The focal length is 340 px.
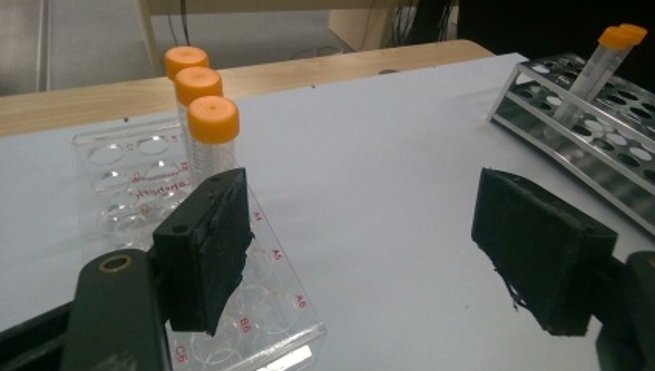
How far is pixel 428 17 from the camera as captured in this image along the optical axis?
54.47 inches

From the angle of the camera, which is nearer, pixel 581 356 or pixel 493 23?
pixel 581 356

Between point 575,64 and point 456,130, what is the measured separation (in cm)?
15.2

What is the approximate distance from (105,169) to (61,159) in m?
0.133

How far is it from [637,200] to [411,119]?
219mm

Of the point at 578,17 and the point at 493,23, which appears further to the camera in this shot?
the point at 493,23

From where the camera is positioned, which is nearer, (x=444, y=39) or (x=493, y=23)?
(x=493, y=23)

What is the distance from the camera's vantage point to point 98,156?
0.181m

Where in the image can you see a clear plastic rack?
[139, 181]

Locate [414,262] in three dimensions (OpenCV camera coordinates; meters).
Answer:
(0.065, 0.056, 0.248)

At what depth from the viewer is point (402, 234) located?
10.39 inches

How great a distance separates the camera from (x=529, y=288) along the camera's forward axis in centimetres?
7.8

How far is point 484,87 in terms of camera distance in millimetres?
462

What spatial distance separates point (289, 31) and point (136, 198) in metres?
2.234

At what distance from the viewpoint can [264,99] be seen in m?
0.365

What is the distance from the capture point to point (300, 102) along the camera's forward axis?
0.371 meters

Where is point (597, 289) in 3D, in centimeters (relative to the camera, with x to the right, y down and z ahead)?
(5.4, 2.1, 6.7)

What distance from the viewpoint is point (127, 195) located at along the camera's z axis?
168 mm
